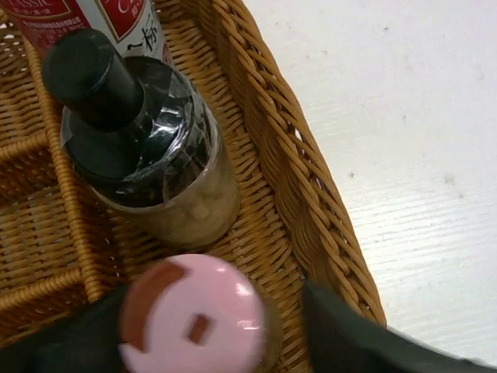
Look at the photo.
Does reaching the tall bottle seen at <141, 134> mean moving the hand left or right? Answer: My answer: left.
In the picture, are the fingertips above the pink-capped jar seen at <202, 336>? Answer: Yes.
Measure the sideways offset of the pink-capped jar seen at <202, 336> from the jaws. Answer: From here, 0.3 centimetres to the left.
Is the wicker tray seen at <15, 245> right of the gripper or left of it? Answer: From what I can see, left.
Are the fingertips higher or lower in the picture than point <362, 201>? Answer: The fingertips are lower in the picture.
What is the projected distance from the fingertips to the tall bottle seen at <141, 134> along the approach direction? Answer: The tall bottle seen at <141, 134> is 3.6 centimetres ahead.
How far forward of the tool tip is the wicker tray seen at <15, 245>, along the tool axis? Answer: Around 8.5 centimetres to go.
